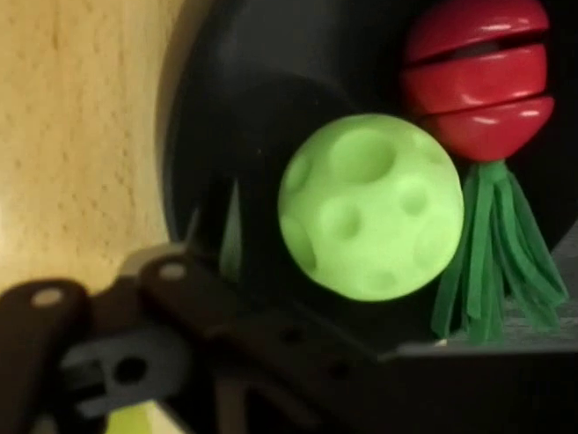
In the actual world, pixel (107, 4) is how far from the ball at (372, 208) in centimetres?
10.1 centimeters
30 centimeters — is the ball at (372, 208) closer than that to the camera?
yes
Give me the range from the camera to the bowl at (303, 11). Use centimetres.
22.0 centimeters
Would pixel (508, 208) be farther from the viewpoint than pixel (109, 360)?
yes
Calculate the distance from pixel (449, 108) to pixel (542, 14). Use centimetres.
4.4 centimeters
